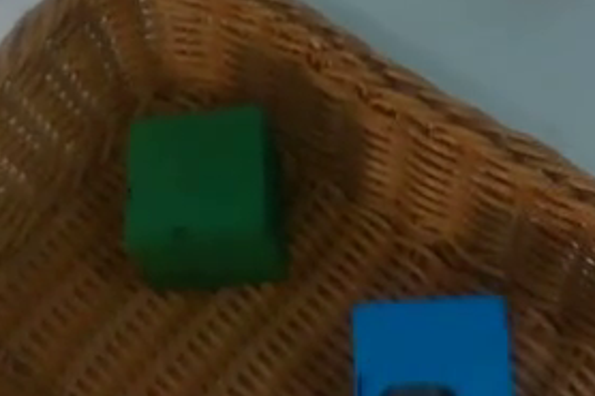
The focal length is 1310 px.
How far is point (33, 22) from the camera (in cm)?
49.5
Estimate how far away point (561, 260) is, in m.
0.446
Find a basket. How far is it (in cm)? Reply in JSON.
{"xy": [324, 54], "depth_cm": 47.3}
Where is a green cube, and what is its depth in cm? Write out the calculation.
Position in the image: (200, 198)
Edge pixels: (191, 111), (209, 290)
Size in pixels = sqrt((209 - 191)^2 + (290 - 111)^2) = 180 px
True size ≈ 6.7 cm
Depth = focal length * true size / size in pixels = 1310 * 6.7 / 180 = 48.8 cm
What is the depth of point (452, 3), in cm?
55.4
